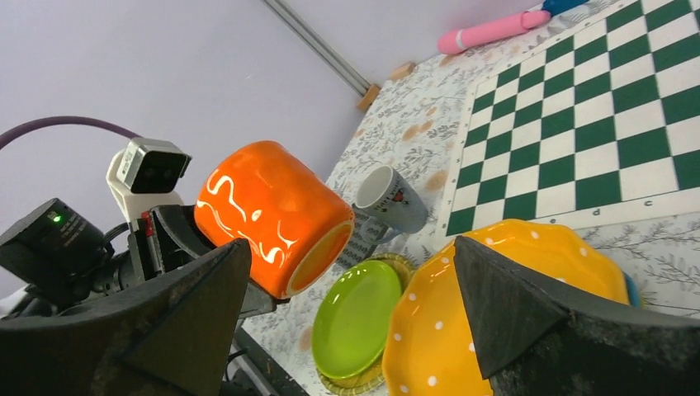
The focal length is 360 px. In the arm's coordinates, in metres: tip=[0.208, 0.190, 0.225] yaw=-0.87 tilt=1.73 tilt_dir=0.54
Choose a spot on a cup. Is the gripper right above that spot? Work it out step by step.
Cup: pixel (267, 215)
Spot straight below the gripper: below the picture
Offset right in the picture ~ -0.066 m
Offset up in the picture ~ 0.069 m
Picture right, in the arm's axes = (cos(yaw), sin(yaw)) = (cos(-0.87), sin(-0.87)) = (0.645, -0.764)
Picture up, in the arm's axes = (-sin(yaw), cos(yaw)) = (0.764, 0.645)
Move = offset right * picture right + offset up * picture up = -0.066 * (0.645, -0.764) + 0.069 * (0.764, 0.645) = (0.010, 0.095) m
Goal = tip + move = (0.208, 0.190) + (0.010, 0.095) = (0.218, 0.285) m
Distance to move = sqrt(0.010**2 + 0.095**2) = 0.096 m
Lined up (within 0.02 m)? 0.096 >= 0.02, so no
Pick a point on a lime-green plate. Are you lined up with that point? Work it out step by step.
Lime-green plate: pixel (358, 318)
Spot straight below the gripper: below the picture
Offset right in the picture ~ -0.201 m
Offset up in the picture ~ 0.163 m
Picture right, in the arm's axes = (cos(yaw), sin(yaw)) = (cos(-0.87), sin(-0.87)) = (0.645, -0.764)
Picture up, in the arm's axes = (-sin(yaw), cos(yaw)) = (0.764, 0.645)
Move = offset right * picture right + offset up * picture up = -0.201 * (0.645, -0.764) + 0.163 * (0.764, 0.645) = (-0.005, 0.259) m
Goal = tip + move = (0.208, 0.190) + (-0.005, 0.259) = (0.203, 0.449) m
Distance to move = sqrt((-0.005)**2 + 0.259**2) = 0.259 m
Lined up (within 0.02 m)? 0.259 >= 0.02, so no
